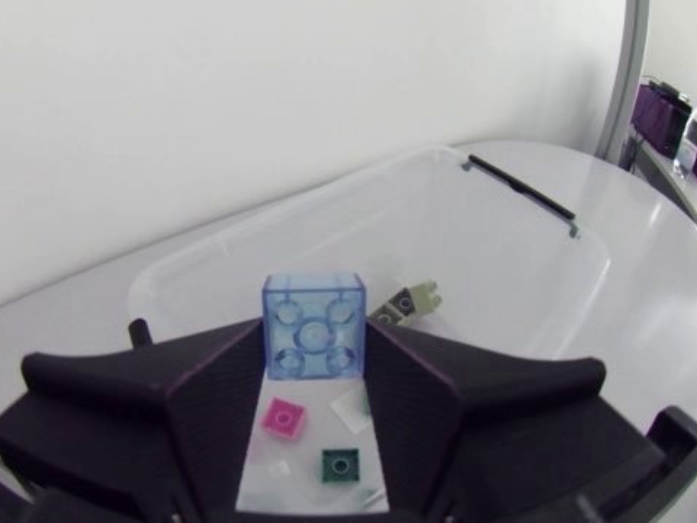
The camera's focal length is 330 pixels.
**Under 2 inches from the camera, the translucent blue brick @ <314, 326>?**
no

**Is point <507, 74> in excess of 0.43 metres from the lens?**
yes

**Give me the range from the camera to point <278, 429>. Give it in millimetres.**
approx. 257 millimetres

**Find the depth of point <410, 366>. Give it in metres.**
approx. 0.065 metres

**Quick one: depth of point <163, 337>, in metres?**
approx. 0.165 metres

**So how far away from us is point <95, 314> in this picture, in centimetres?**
approx. 35.2 centimetres

